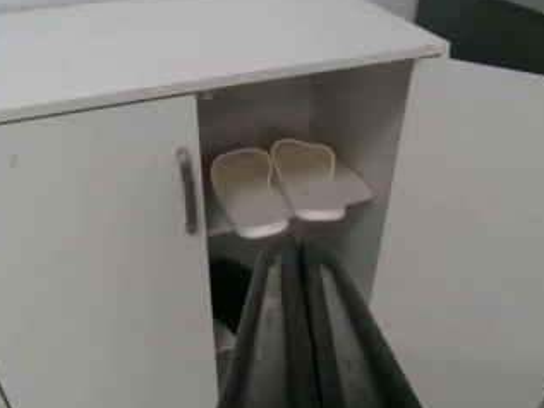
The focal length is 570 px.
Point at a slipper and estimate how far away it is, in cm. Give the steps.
Position in the image: (301, 158)
Opposite edges: (279, 185), (333, 175)
Apparent span = √((333 − 279)² + (185 − 175)²) = 55 px
True span ≈ 6.4 cm
Distance = focal length × true span ÷ apparent span = 570 × 6.4 ÷ 55 = 66.3 cm
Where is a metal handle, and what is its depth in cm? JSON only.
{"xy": [182, 151], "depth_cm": 45.2}
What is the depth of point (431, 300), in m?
0.628
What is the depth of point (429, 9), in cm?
70.7
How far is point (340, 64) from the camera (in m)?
0.452
